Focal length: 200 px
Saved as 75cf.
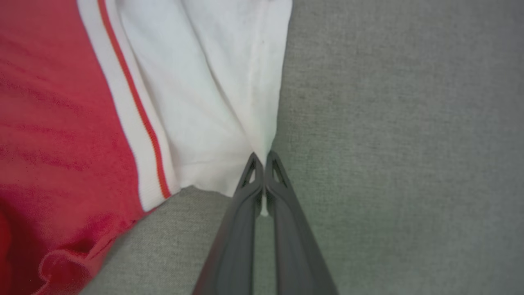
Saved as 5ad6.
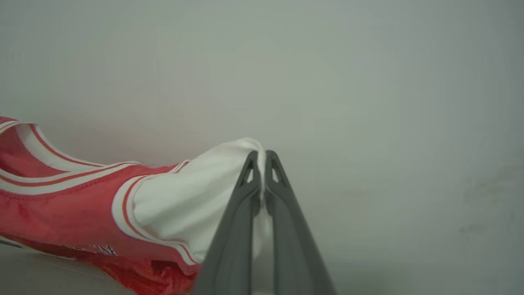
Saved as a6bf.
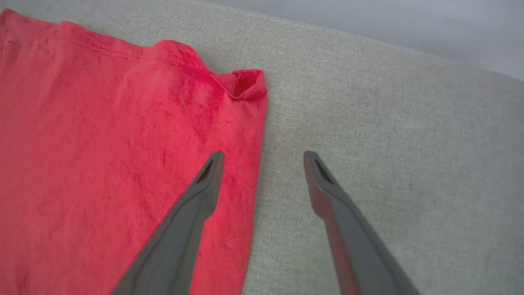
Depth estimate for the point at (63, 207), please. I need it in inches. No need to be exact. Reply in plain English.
In camera coordinates, the point at (63, 207) has a depth of 7 inches.
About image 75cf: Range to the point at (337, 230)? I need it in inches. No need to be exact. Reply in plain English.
The camera sees the point at (337, 230) at a depth of 4 inches.
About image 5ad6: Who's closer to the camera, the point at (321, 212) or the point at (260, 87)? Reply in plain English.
The nearer to the camera, of the point at (321, 212) and the point at (260, 87), is the point at (260, 87).
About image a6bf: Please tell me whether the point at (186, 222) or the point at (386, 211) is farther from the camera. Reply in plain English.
For the point at (186, 222) versus the point at (386, 211), the deeper object is the point at (386, 211).
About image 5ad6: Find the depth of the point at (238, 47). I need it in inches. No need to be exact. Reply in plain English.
The depth of the point at (238, 47) is 9 inches.
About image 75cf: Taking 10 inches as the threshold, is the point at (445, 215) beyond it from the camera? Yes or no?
no
